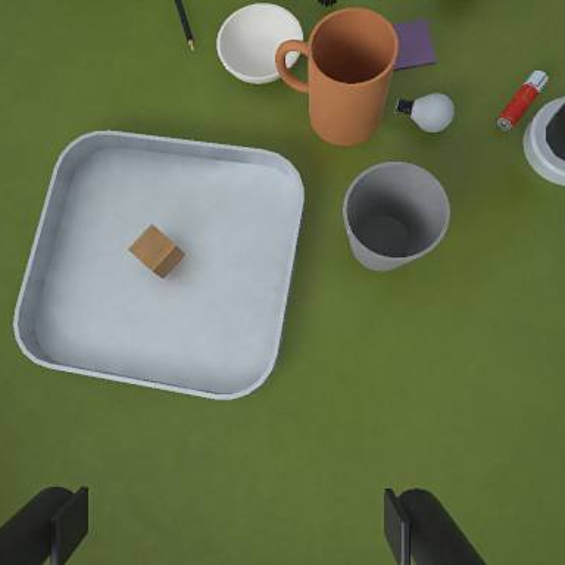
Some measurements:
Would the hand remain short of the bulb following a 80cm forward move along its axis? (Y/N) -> N
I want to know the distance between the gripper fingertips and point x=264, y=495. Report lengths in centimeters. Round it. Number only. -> 34
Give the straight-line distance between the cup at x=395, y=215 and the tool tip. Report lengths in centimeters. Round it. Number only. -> 39
